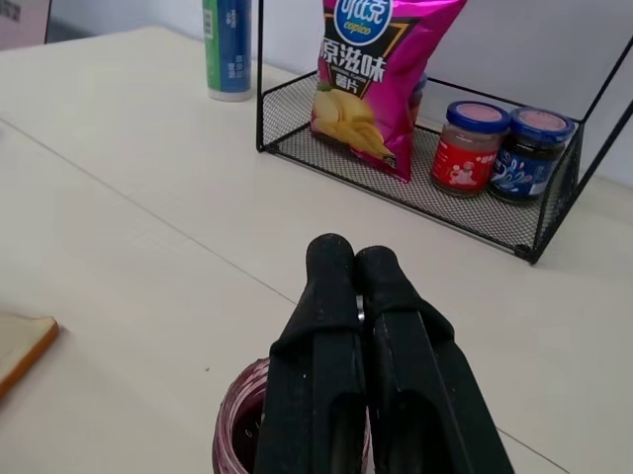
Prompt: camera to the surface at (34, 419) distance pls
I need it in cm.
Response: The camera is 19.6 cm from the surface at (34, 419).

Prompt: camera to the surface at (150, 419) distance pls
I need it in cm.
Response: The camera is 20.2 cm from the surface at (150, 419).

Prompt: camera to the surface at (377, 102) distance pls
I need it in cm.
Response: The camera is 35.4 cm from the surface at (377, 102).

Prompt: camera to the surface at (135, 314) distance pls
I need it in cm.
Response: The camera is 25.1 cm from the surface at (135, 314).

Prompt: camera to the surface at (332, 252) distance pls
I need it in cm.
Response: The camera is 9.1 cm from the surface at (332, 252).

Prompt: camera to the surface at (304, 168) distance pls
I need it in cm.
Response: The camera is 41.1 cm from the surface at (304, 168).

